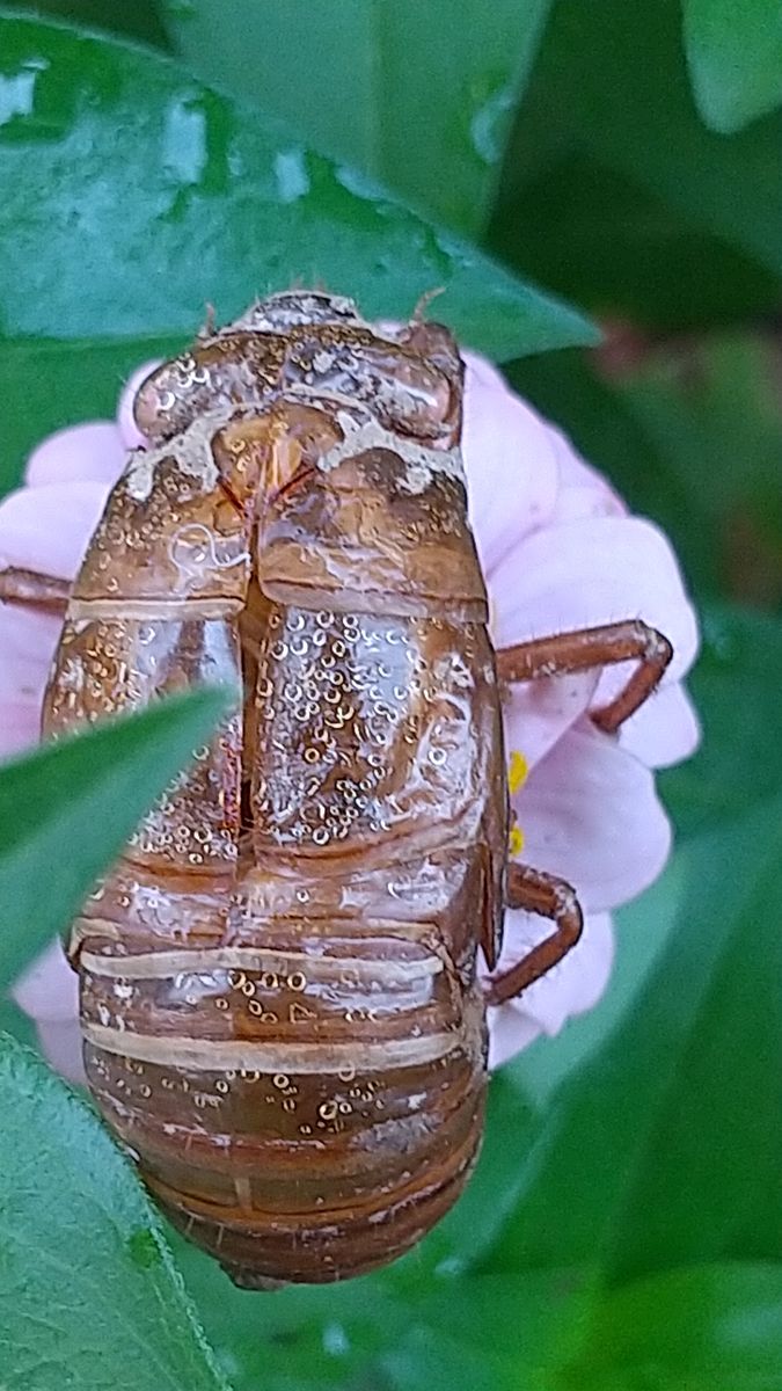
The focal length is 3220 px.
What does the brown insect shell measure across?

Approx. 1.1 centimetres.

how big is the brown insect shell lengthwise

Approx. 3.0 centimetres.

Calculate the distance from the brown insect shell at (324, 851) to the pink petal at (594, 587).

Approx. 1.8 centimetres.

